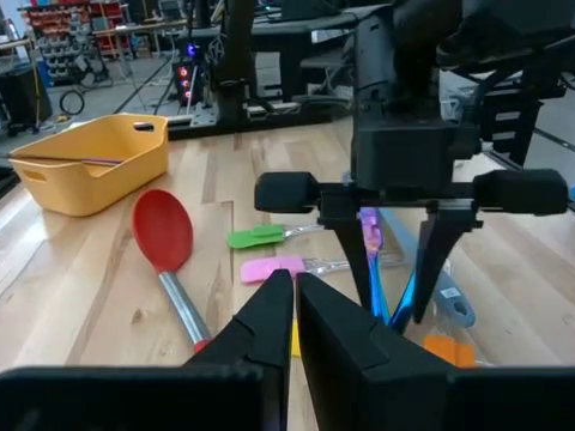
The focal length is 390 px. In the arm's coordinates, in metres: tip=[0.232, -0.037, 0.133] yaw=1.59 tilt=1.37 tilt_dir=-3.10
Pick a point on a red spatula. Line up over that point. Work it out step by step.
Red spatula: at (162, 228)
Where the gripper would land: below the image
Error right in the image ≈ -0.117 m
Error up in the image ≈ 0.232 m
Image right, in the arm's axes = (cos(yaw), sin(yaw)) = (cos(1.59), sin(1.59)) = (-0.019, 1.000)
Image up, in the arm's axes = (-sin(yaw), cos(yaw)) = (-1.000, -0.019)
Move = error right × image right + error up × image up = -0.117 × (-0.019, 1.000) + 0.232 × (-1.000, -0.019) = (-0.230, -0.121) m
Goal = tip + move = (0.232, -0.037) + (-0.230, -0.121) = (0.002, -0.158) m
Length of the move = √((-0.230)² + (-0.121)²) = 0.260 m
Lined up to begin with (within 0.02 m)? 0.260 ≥ 0.02, so no
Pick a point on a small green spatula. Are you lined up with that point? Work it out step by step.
Small green spatula: at (271, 234)
Where the gripper would land: below the image
Error right in the image ≈ -0.012 m
Error up in the image ≈ 0.235 m
Image right, in the arm's axes = (cos(yaw), sin(yaw)) = (cos(1.59), sin(1.59)) = (-0.019, 1.000)
Image up, in the arm's axes = (-sin(yaw), cos(yaw)) = (-1.000, -0.019)
Move = error right × image right + error up × image up = -0.012 × (-0.019, 1.000) + 0.235 × (-1.000, -0.019) = (-0.235, -0.016) m
Goal = tip + move = (0.232, -0.037) + (-0.235, -0.016) = (-0.003, -0.053) m
Length of the move = √((-0.235)² + (-0.016)²) = 0.236 m
Lined up (within 0.02 m)? 0.236 ≥ 0.02, so no
